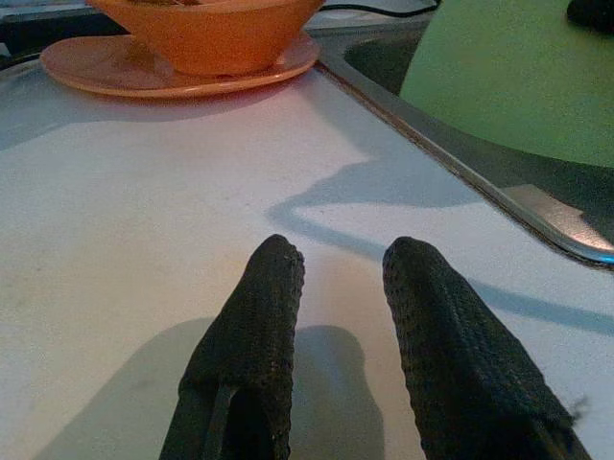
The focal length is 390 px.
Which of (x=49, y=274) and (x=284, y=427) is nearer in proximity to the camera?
(x=284, y=427)

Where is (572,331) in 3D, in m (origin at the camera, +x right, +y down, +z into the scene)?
(0.082, 0.030, 0.118)

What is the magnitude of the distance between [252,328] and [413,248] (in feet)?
0.14

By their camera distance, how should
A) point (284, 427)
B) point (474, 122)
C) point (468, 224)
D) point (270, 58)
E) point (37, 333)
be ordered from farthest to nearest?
point (270, 58)
point (474, 122)
point (468, 224)
point (37, 333)
point (284, 427)

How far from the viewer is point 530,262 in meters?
0.14

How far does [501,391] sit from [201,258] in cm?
11.2

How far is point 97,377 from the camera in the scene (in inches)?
4.22

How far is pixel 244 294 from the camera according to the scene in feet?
0.24

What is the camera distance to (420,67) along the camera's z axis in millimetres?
261

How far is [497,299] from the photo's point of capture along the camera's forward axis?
0.12 metres

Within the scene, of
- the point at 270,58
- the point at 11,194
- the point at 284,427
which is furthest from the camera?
the point at 270,58

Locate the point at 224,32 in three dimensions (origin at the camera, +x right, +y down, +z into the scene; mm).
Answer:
(-54, -130, 248)

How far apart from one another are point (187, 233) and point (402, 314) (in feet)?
0.33

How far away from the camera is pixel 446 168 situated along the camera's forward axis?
19.0 cm

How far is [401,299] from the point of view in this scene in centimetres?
8.5

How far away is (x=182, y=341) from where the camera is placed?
0.12 metres

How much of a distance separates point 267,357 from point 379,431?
49 millimetres

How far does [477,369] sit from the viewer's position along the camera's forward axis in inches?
2.30

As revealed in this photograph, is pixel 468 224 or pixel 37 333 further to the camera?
pixel 468 224

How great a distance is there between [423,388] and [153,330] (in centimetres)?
8.5

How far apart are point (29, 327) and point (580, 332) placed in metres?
0.17

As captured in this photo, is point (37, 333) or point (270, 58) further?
point (270, 58)

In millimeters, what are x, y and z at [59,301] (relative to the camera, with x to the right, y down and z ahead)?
(-82, 23, 128)
